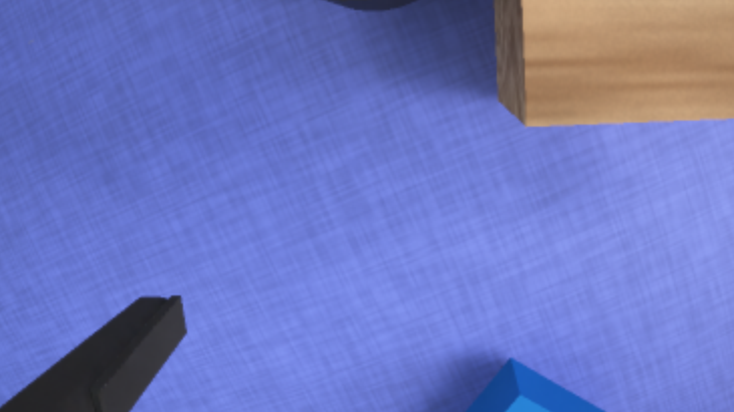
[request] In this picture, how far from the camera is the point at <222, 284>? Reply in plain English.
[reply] Roughly 16.9 cm.
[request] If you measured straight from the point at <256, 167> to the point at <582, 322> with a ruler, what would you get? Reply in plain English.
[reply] approx 9.2 cm
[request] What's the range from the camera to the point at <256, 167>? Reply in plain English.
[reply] I'd estimate 16.0 cm.
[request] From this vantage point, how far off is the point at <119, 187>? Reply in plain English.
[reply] Roughly 16.4 cm from the viewpoint.
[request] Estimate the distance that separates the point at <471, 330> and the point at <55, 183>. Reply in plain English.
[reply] I get 11.7 cm.
